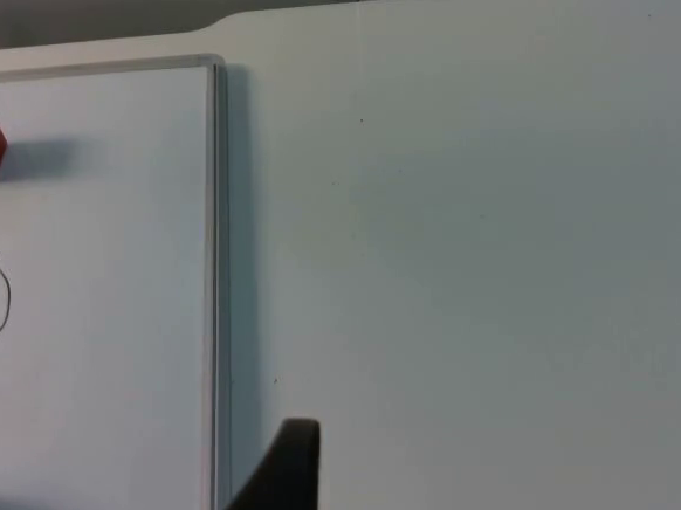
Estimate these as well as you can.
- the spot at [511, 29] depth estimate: 26.6 inches.
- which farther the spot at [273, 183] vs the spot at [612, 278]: The spot at [273, 183].
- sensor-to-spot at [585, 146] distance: 22.1 inches.
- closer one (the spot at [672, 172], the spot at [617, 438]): The spot at [617, 438].
